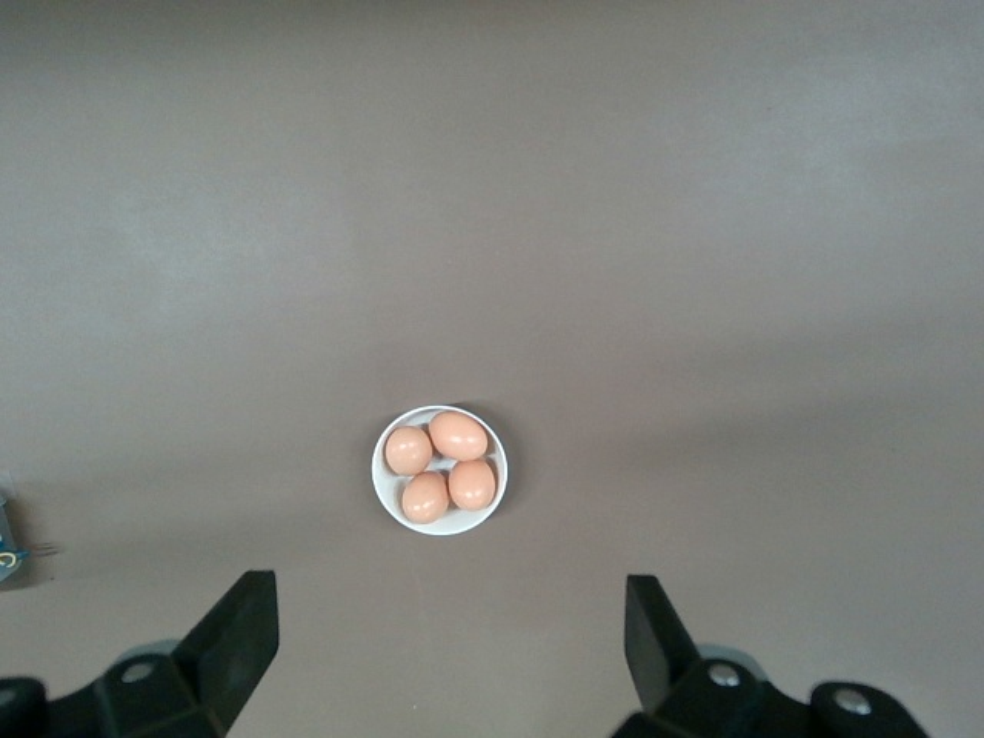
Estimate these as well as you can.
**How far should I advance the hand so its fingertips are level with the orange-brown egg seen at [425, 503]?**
About 33.4 centimetres.

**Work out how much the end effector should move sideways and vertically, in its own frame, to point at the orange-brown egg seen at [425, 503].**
Move the gripper 4.6 centimetres to the left and 9.2 centimetres down.

